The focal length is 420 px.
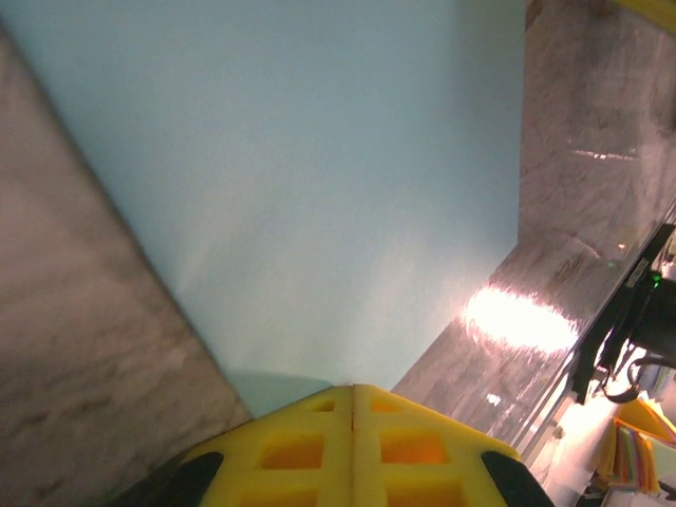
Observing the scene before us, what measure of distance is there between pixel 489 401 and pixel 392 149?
13.4 centimetres

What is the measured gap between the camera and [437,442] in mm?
69

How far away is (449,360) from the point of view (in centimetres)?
12.8

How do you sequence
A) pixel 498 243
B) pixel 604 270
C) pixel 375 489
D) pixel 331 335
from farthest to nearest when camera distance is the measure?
pixel 604 270 > pixel 498 243 > pixel 331 335 > pixel 375 489

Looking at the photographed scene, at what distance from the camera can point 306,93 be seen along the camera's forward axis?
60mm

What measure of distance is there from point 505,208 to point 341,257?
6.8cm

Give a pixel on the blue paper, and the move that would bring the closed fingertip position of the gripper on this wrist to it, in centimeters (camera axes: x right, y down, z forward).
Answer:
(316, 158), offset (-0.6, -5.0, -2.7)

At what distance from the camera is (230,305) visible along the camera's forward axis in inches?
2.47

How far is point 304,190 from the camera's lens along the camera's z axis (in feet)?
0.216

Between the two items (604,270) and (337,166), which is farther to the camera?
(604,270)

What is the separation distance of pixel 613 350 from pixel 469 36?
31.6 centimetres

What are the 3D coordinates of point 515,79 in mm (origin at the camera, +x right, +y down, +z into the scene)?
(43, -44, 103)

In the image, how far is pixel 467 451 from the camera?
0.063 m

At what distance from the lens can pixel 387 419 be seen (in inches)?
2.89

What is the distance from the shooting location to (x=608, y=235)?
0.234 metres

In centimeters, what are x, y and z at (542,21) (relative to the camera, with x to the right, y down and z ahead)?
(5.0, -5.9, 10.3)

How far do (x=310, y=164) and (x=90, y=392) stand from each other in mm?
43

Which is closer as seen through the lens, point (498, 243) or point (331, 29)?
point (331, 29)
